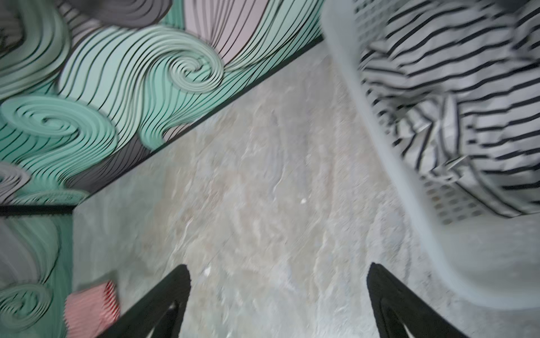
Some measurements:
Is the tool tip left of the white basket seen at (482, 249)?
Yes.
How far to go forward till I'm level with the striped cloth seen at (450, 82)? (in cm) Leave out the unit.
19.2
The striped cloth seen at (450, 82) — left of the gripper or not?
No.
How much approach distance remains between the fingertips and the white basket? (in cm) Leave out the unit.
9.6
how much up/down does the arm need to go, in the gripper frame, to face the striped cloth seen at (450, 82) straight on
(in cm) Leave out the unit. Count down as positive.
-6.8
